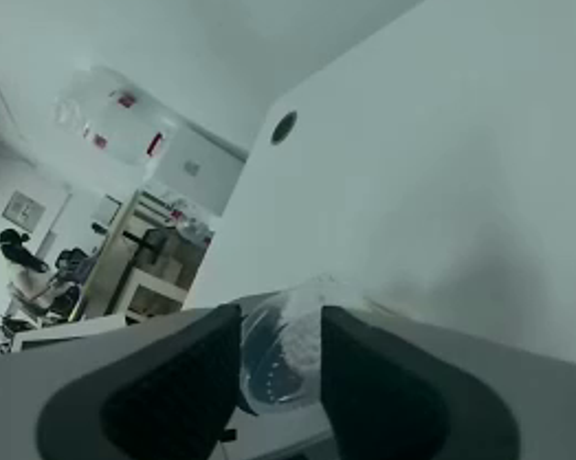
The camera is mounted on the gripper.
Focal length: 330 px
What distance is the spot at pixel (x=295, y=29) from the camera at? ~69.7 centimetres
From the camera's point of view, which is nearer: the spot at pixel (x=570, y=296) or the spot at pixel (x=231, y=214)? the spot at pixel (x=570, y=296)
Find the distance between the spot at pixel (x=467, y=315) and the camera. ~19.6 centimetres
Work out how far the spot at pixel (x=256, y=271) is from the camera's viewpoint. ~42.0 centimetres
